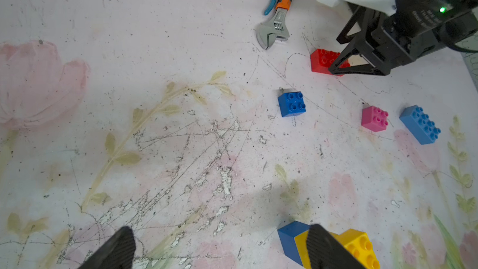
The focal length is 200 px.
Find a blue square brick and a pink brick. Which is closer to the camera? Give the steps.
Blue square brick: at (291, 100), depth ≈ 30.3 cm
Pink brick: at (373, 121), depth ≈ 33.6 cm
Comparison: 30.3 < 33.6
Closer: blue square brick
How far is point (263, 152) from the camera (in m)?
0.293
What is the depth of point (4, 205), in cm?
20.6
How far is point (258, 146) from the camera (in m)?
0.293
